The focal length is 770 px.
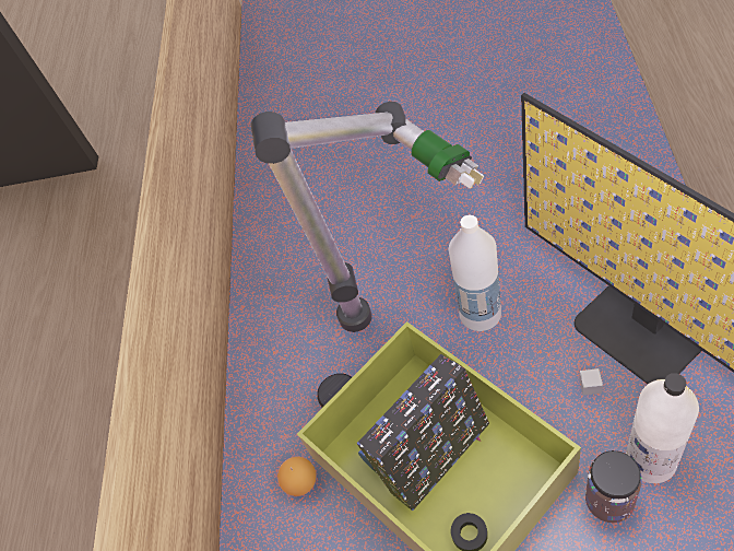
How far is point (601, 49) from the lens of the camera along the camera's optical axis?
1.993 meters

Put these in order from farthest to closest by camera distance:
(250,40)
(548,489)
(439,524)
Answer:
(250,40)
(439,524)
(548,489)

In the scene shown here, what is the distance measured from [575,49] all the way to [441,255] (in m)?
0.718

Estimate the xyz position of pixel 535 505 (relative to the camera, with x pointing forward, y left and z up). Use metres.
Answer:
(1.276, -0.278, -0.379)

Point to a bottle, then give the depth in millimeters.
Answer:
(475, 276), 1432 millimeters

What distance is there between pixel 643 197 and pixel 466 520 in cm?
63.1

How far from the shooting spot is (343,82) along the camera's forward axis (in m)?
2.104

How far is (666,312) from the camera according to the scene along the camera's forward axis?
140.5 centimetres

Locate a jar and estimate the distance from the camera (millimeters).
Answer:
(613, 487), 1241 millimeters

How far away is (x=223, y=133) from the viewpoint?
6.811 feet

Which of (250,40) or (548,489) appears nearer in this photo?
(548,489)

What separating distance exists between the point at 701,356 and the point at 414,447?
1.950 feet

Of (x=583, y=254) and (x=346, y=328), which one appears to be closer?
(x=583, y=254)

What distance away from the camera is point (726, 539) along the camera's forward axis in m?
1.291

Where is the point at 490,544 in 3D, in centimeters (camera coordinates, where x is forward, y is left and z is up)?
(135.3, -21.7, -47.1)

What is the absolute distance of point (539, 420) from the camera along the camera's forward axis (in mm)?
1341

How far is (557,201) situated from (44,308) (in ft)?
6.520

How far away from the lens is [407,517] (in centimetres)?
140.7

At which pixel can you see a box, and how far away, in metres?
(425, 432), 1.335 metres

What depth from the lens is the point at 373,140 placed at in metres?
1.961
